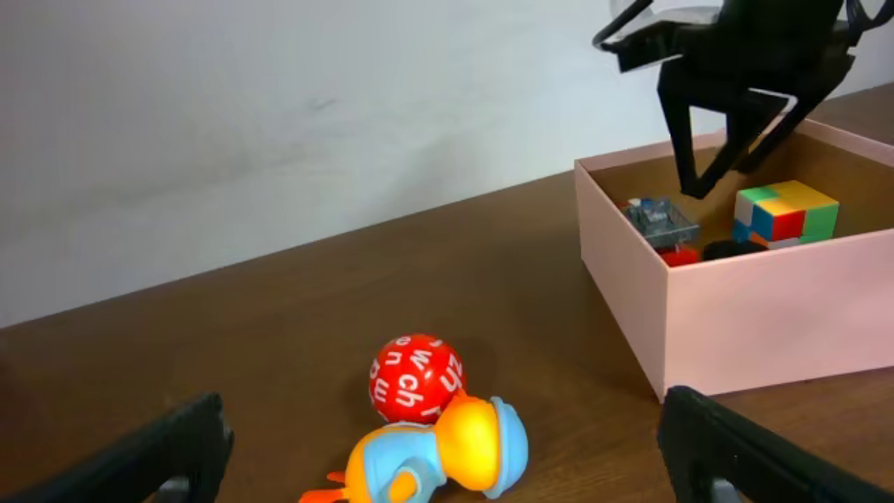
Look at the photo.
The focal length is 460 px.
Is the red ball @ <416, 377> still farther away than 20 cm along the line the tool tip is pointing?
No
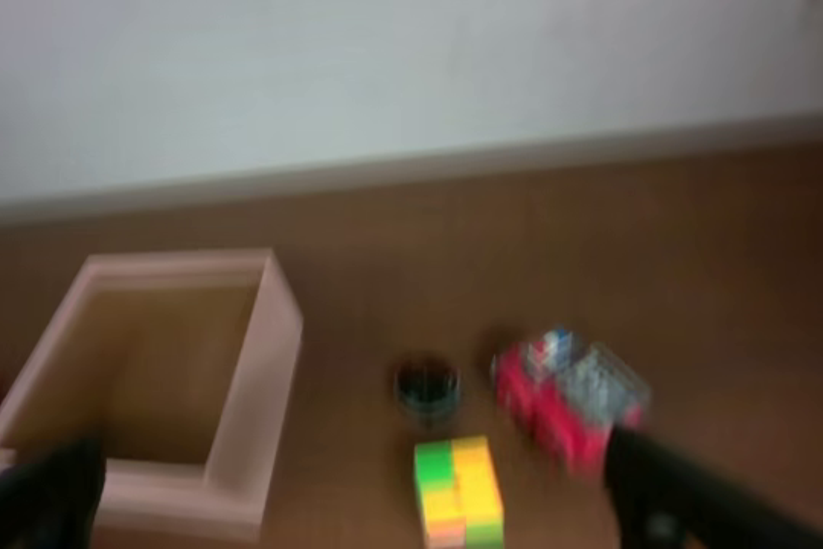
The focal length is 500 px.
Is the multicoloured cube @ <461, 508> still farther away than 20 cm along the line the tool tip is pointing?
No
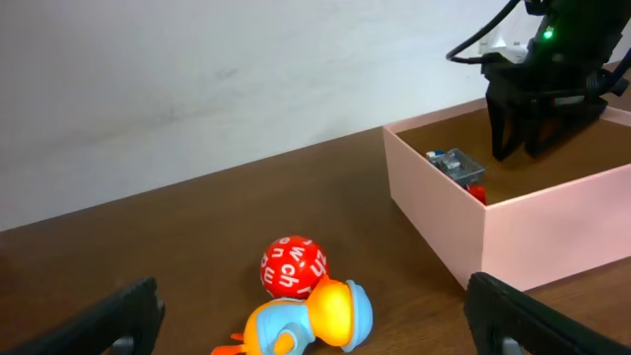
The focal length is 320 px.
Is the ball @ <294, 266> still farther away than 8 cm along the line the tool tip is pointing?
Yes
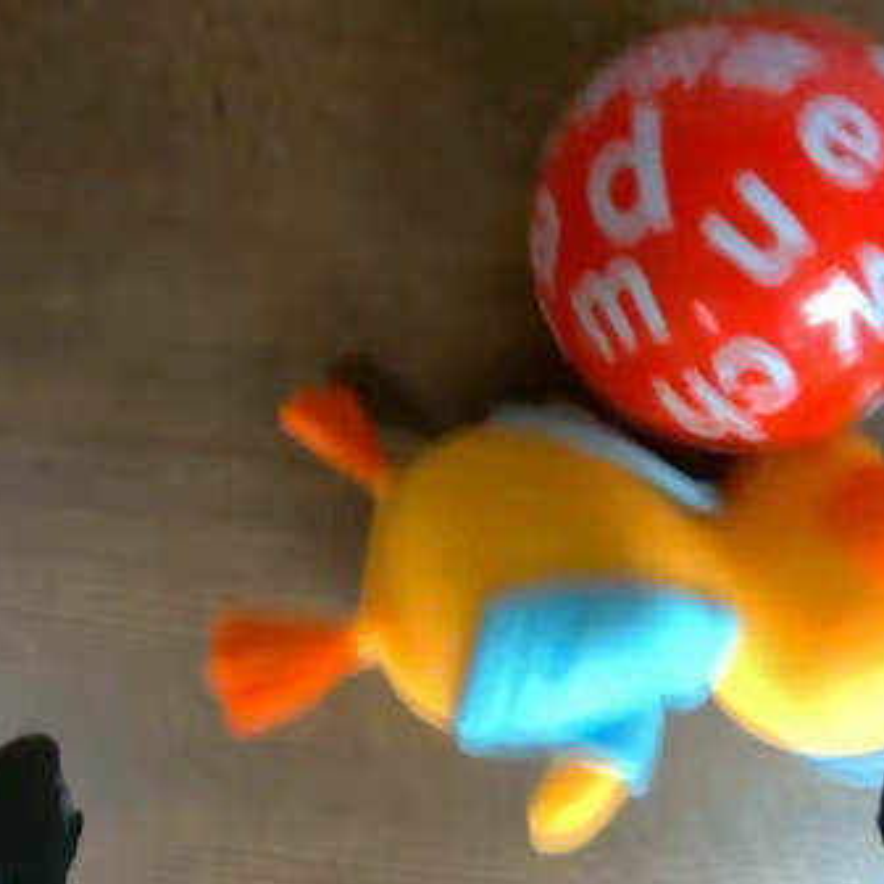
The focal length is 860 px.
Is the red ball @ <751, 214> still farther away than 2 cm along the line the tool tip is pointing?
Yes
